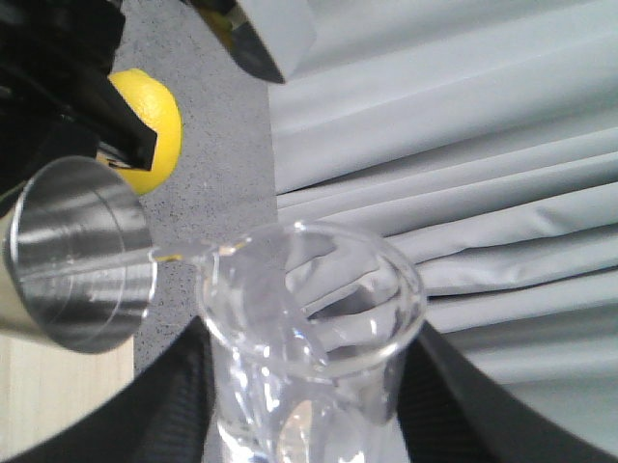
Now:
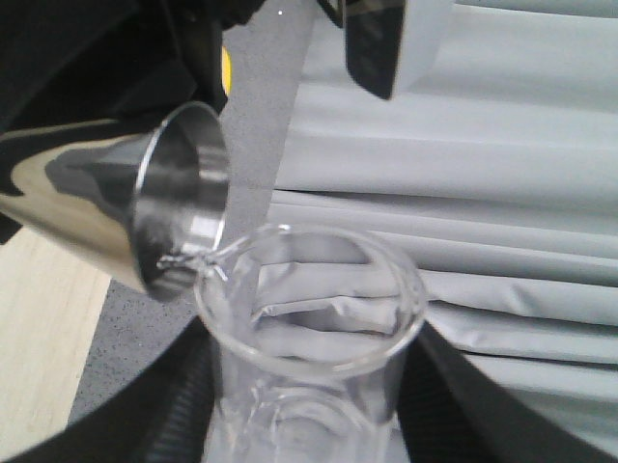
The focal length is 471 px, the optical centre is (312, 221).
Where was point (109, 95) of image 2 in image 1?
[5, 176]
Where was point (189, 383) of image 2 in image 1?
on the gripper
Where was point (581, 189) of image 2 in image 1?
[576, 90]
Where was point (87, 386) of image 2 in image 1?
hidden
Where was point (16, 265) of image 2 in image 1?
[33, 351]
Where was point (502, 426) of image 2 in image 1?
on the gripper
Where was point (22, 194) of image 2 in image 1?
moved
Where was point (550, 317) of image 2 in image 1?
[585, 228]
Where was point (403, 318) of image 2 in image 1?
on the gripper
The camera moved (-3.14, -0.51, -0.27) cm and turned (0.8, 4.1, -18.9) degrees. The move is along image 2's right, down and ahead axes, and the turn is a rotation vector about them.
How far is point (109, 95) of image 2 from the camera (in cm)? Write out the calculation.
Match in image 1: (5, 176)
Lens distortion: small
Without the rotation = (5, 176) rotated by (-0.8, -4.1, 18.9) degrees = (-12, 73)
Disparity in x = -12 - 109 = -121 px
Pixels from centre = -12 - 312 = -324 px
Depth = (focal length * move right - pixels from centre * move ahead) / disparity = (471 * (-3.14) - (-324) * (-0.27)) / (-121) = (-1478.94 - 87.48) / (-121) = -1566.42 / (-121) = 12.9 cm
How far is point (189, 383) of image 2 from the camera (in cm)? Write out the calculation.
Match in image 1: it moves with the camera, so can't triangulate
Depth by eye: about 8.8 cm
